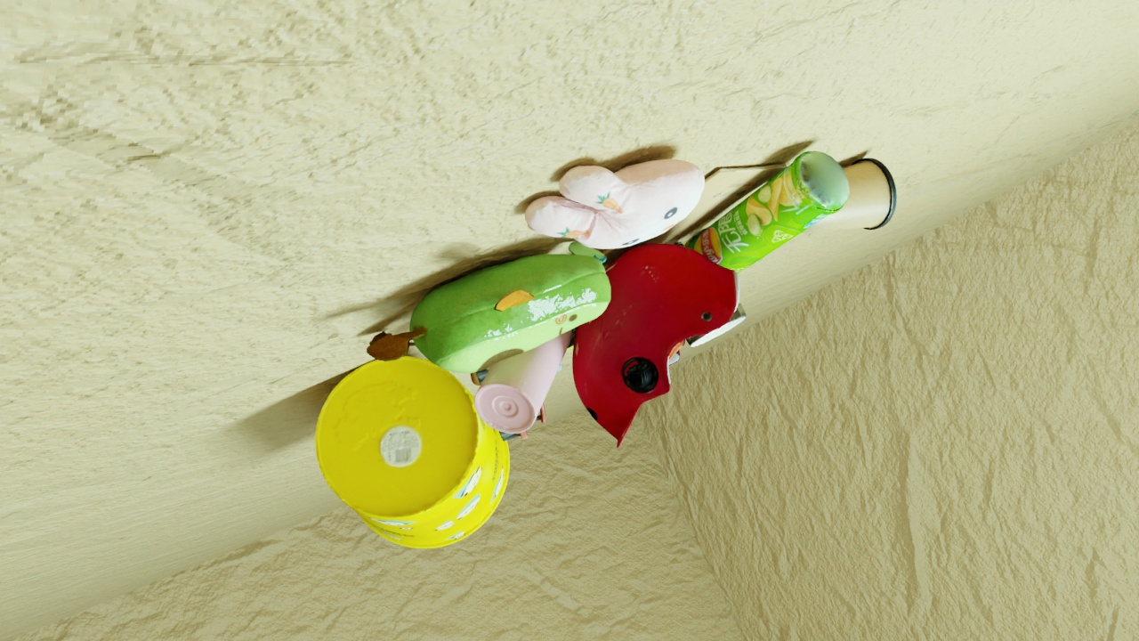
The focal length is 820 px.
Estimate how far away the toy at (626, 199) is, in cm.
67.7
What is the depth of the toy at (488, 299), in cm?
76.9
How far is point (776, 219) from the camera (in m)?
0.888
